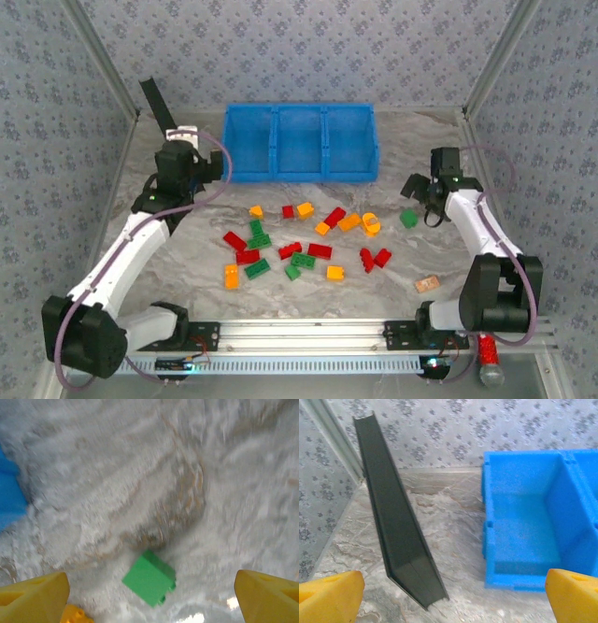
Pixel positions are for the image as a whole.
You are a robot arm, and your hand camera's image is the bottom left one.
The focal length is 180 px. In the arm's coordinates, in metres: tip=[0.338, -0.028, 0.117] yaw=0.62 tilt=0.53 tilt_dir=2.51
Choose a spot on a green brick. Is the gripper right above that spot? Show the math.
Green brick: pixel (149, 577)
Spot straight below the gripper: (168, 550)
Error right in the picture ≈ -0.015 m
Error up in the picture ≈ -0.020 m
Picture right, in the arm's axes = (cos(yaw), sin(yaw)) = (cos(0.62), sin(0.62)) = (0.814, 0.581)
Picture up, in the arm's axes = (-sin(yaw), cos(yaw)) = (-0.581, 0.814)
Move = error right * picture right + error up * picture up = -0.015 * (0.814, 0.581) + (-0.020) * (-0.581, 0.814) = (-0.001, -0.025) m
Target = tip + move = (0.338, -0.028) + (-0.001, -0.025) = (0.337, -0.053) m
Distance to move = sqrt((-0.001)^2 + (-0.025)^2) = 0.025 m
Lined up (within 0.02 m)? 0.025 >= 0.02, so no
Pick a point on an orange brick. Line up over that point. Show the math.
Orange brick: pixel (75, 614)
Spot straight below the gripper: (168, 550)
Error right in the picture ≈ -0.102 m
Error up in the picture ≈ -0.069 m
Picture right, in the arm's axes = (cos(yaw), sin(yaw)) = (cos(0.62), sin(0.62)) = (0.814, 0.581)
Picture up, in the arm's axes = (-sin(yaw), cos(yaw)) = (-0.581, 0.814)
Move = error right * picture right + error up * picture up = -0.102 * (0.814, 0.581) + (-0.069) * (-0.581, 0.814) = (-0.043, -0.115) m
Target = tip + move = (0.338, -0.028) + (-0.043, -0.115) = (0.295, -0.143) m
Distance to move = sqrt((-0.043)^2 + (-0.115)^2) = 0.123 m
Lined up before moving (within 0.02 m)? 0.123 >= 0.02, so no
